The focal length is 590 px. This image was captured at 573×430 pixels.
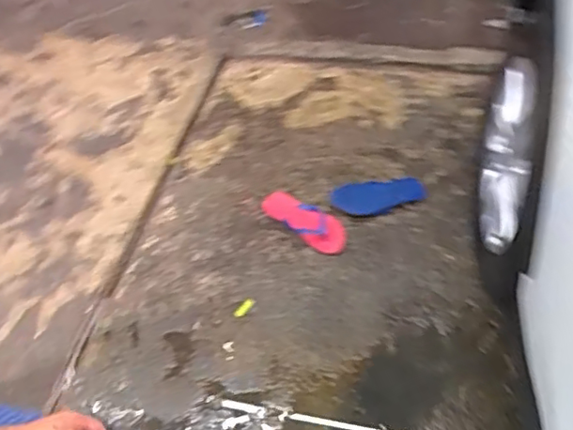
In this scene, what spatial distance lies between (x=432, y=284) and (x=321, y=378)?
1.439 ft

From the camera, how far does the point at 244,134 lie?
7.232 feet

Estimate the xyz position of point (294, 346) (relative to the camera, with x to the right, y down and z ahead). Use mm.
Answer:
(21, 347, 1541)

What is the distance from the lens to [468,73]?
2.328 meters

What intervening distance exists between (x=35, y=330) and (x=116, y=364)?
0.296 m

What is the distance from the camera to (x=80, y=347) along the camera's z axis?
5.422 feet

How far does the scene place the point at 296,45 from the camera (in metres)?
2.388

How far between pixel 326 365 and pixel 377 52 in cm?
146.9

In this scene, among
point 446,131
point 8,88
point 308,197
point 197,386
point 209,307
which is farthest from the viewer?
point 8,88

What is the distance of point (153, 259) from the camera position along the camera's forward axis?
5.867 ft

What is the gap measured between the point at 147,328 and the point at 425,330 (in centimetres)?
76.4

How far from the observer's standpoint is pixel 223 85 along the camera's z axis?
2447mm

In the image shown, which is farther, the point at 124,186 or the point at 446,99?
the point at 446,99

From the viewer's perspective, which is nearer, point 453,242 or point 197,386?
point 197,386

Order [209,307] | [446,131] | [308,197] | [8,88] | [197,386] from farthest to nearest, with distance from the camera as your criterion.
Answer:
[8,88], [446,131], [308,197], [209,307], [197,386]

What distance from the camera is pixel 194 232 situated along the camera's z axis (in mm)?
1874

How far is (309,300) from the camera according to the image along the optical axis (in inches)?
65.82

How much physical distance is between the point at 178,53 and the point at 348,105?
828 mm

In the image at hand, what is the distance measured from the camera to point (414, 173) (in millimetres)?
2012

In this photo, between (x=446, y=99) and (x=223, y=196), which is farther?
(x=446, y=99)

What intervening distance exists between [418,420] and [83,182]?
132.4 cm

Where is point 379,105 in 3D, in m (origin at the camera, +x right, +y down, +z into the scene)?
(0.366, -0.433, 2.318)

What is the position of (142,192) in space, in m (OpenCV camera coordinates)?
(-0.497, -0.076, 2.020)
